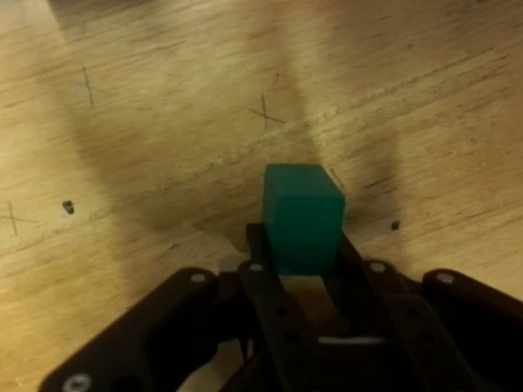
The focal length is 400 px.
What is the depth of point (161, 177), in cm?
16.4
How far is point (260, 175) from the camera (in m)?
0.168
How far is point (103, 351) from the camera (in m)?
0.088
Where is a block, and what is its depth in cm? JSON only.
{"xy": [304, 231], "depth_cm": 14.0}
